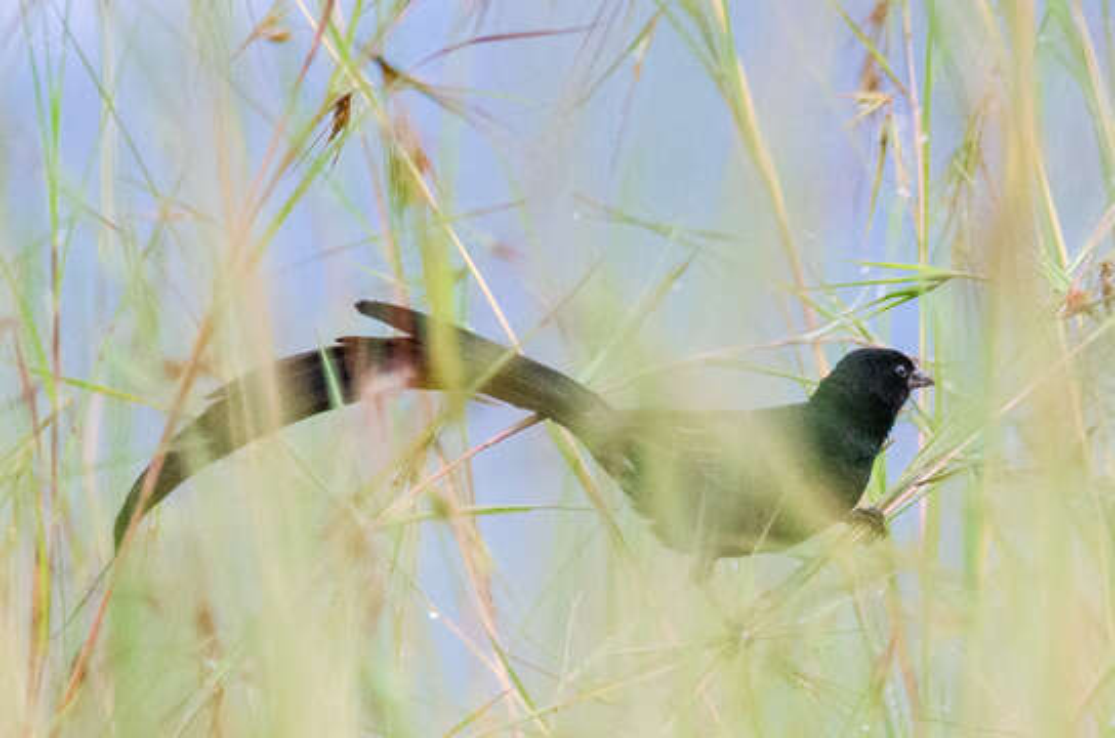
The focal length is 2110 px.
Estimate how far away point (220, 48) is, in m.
0.679
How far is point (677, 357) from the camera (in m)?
0.650
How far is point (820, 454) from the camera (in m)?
0.960
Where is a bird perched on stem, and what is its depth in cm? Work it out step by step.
Position in the image: (638, 449)
Edge pixels: (214, 400), (872, 456)
Apparent span = √((872 - 214)² + (456 - 400)²) = 660 px
Physical span ≈ 23.0 cm
Depth = focal length × physical span / apparent span = 2110 × 23.0 / 660 = 73.5 cm
